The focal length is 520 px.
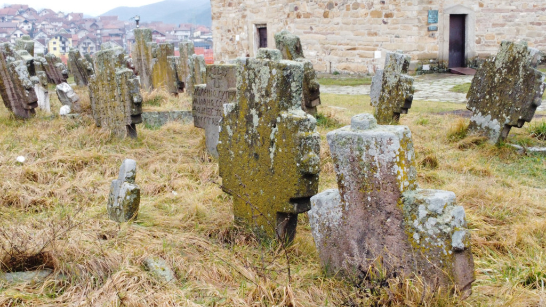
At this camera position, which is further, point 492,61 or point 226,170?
point 492,61

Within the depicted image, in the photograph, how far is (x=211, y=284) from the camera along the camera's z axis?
3250 millimetres

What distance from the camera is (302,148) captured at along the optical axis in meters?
3.73

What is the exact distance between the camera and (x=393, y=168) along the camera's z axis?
2.90m

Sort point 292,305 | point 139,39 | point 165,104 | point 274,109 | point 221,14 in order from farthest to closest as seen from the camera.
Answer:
point 221,14
point 139,39
point 165,104
point 274,109
point 292,305

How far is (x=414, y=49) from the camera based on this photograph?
655 inches

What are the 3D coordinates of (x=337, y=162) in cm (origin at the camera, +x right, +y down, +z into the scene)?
(39, 6, 312)

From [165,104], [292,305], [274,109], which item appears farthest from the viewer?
[165,104]

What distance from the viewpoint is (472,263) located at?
2842 millimetres

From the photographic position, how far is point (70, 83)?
16.0 m

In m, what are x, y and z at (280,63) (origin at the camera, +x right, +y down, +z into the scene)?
(0.06, -0.65, 3.77)

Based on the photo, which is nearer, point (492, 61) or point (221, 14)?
point (492, 61)

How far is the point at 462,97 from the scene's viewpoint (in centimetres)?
1231

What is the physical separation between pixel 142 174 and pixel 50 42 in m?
24.3

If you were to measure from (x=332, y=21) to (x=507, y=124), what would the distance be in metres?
11.5

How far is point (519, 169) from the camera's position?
6312 mm

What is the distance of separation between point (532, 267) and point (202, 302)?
81.7 inches

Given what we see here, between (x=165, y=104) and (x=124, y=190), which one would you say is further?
(x=165, y=104)

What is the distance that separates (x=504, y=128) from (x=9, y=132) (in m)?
7.21

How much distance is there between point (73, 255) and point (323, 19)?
15.7 m

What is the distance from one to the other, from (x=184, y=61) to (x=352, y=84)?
19.9ft

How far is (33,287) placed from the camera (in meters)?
3.23

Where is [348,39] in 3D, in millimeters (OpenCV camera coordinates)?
(2584, -3871, 17625)
